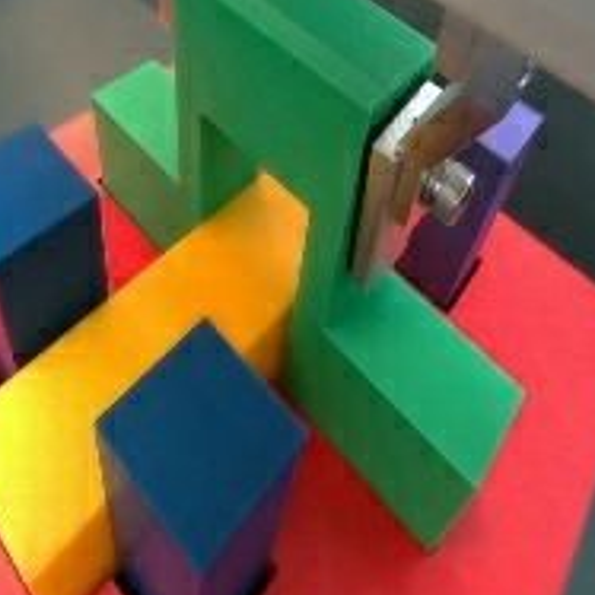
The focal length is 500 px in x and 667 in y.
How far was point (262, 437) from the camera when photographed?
0.098 meters

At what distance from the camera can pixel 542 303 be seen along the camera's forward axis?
21.4cm

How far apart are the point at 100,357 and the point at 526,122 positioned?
15.1 centimetres

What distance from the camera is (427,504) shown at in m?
0.140

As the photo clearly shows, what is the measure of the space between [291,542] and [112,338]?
67 mm

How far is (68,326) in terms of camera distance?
13.9 centimetres

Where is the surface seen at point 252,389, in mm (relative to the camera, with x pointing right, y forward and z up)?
(-9, 103, -14)

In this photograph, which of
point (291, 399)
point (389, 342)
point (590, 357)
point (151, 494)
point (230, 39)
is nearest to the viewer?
point (151, 494)

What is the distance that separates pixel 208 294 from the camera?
0.478 feet

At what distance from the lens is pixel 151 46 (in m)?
0.355

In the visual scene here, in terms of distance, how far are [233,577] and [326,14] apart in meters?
0.098

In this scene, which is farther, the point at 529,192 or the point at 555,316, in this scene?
the point at 529,192

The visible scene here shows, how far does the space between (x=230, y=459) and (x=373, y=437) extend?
0.199 feet

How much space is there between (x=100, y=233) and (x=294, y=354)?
2.55 inches

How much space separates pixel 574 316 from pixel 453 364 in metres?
0.100

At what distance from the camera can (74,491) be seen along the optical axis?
0.369ft

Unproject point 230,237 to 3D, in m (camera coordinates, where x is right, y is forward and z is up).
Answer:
(-0.022, 0.158, 0.015)

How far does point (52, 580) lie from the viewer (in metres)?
0.108

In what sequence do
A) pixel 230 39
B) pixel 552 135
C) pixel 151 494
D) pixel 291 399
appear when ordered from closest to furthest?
pixel 151 494
pixel 230 39
pixel 291 399
pixel 552 135

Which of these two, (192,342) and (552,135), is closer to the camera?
(192,342)

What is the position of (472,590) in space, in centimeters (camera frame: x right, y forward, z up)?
(5.0, 14.9, -6.4)

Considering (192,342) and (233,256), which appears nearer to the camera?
(192,342)

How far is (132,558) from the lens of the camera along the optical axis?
117 mm
